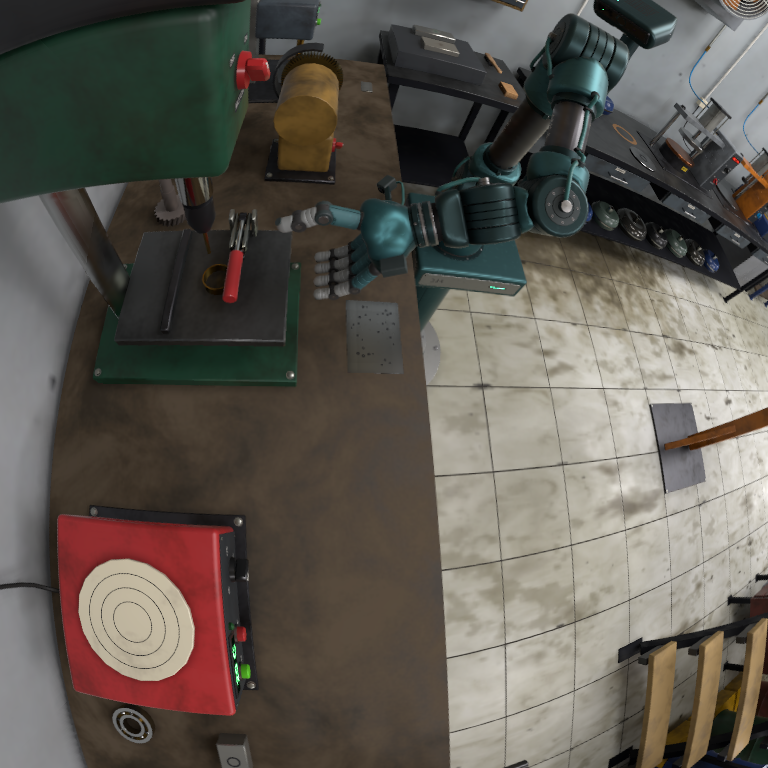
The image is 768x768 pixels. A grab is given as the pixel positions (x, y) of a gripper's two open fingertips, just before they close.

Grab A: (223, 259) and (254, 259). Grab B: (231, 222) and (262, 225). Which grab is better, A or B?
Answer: A

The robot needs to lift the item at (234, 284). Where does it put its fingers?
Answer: [[224, 261], [251, 261]]

